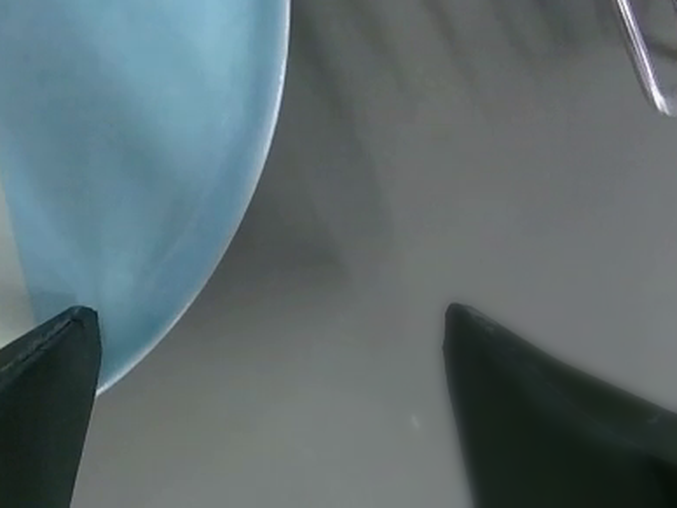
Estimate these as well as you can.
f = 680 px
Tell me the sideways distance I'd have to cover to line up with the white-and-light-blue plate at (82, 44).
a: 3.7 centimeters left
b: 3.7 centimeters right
a: 3.7 centimeters left

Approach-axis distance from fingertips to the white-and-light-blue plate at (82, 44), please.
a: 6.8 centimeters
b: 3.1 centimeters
b: 3.1 centimeters

